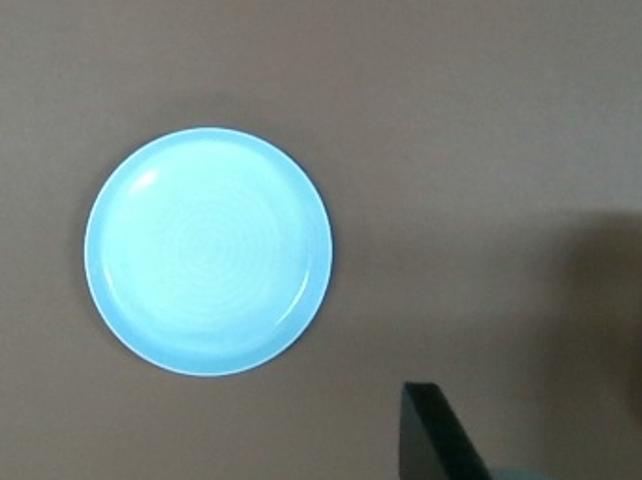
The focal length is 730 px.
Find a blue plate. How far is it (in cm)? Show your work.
Pixel: (207, 250)
Edge pixels: (85, 252), (333, 252)
Size in the image = 333 - 85 = 248 px
Physical size ≈ 18.7 cm
Distance from the camera = focal length · physical size / size in the image = 730 · 18.7 / 248 = 55.0 cm
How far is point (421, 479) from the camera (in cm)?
13.3
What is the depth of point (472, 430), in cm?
56.8
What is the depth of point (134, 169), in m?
0.554
